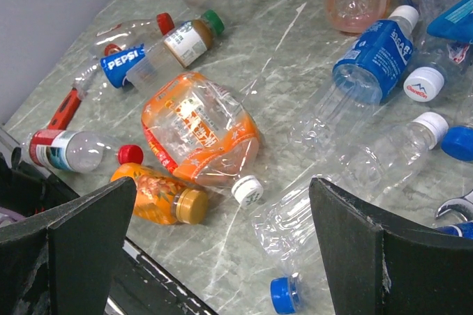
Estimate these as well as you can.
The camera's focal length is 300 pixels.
- If the image were mirrored left-to-right, which side would the blue-labelled bottle at pixel (342, 105) be on relative to the steel wrench at pixel (469, 205), right or left?
1) left
2) right
- 2
- Which side of the steel wrench at pixel (469, 205) needs a block so the blue-labelled bottle at pixel (342, 105) can't slide sideways into it, left or right, from the camera's view?
1) left
2) right
- 1
